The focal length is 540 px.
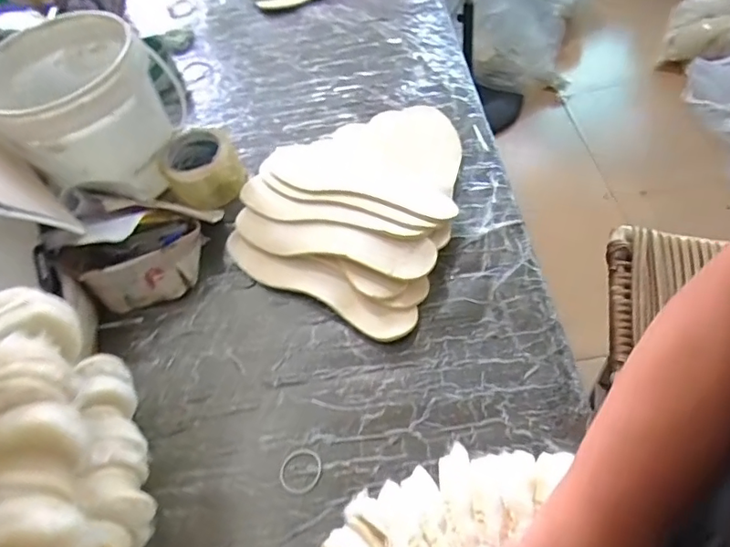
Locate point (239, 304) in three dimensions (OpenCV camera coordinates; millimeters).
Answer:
(-154, 37, 661)

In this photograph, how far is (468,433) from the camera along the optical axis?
0.529 metres

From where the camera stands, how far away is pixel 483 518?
0.394 metres

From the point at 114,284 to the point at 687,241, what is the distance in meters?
0.826

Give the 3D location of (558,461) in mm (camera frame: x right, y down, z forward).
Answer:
(151, 147, 420)

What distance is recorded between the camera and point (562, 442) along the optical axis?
0.507 meters

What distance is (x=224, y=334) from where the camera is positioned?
63.9 centimetres

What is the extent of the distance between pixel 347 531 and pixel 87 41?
0.702 metres

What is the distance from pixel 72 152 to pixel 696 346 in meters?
0.675

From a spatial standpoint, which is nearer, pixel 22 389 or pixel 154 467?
pixel 22 389

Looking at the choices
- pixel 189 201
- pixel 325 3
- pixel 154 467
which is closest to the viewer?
pixel 154 467

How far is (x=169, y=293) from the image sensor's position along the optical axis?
672 mm

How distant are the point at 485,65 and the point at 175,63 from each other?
1259 millimetres

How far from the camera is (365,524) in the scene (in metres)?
0.407

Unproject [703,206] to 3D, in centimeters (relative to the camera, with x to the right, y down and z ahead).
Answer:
(107.4, -21.3, 170.9)

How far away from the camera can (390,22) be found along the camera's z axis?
0.966 meters

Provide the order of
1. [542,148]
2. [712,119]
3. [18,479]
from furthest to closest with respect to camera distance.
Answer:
[542,148]
[712,119]
[18,479]

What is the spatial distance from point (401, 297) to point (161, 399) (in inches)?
11.53

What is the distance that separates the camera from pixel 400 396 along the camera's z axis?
56.4 centimetres

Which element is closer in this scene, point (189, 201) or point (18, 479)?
point (18, 479)

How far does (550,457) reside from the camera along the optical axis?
1.406 ft

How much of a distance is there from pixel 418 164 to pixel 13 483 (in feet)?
1.777
